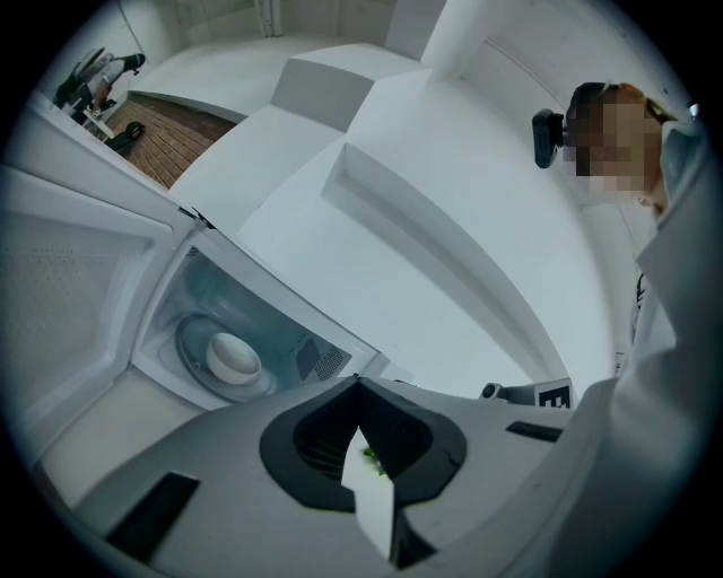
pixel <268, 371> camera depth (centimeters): 34.3
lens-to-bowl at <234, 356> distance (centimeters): 24.2
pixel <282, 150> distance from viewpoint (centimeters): 39.2
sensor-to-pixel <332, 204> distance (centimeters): 58.6
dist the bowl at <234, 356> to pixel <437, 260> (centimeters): 69.1
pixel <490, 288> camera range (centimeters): 63.1
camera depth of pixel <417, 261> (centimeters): 61.9
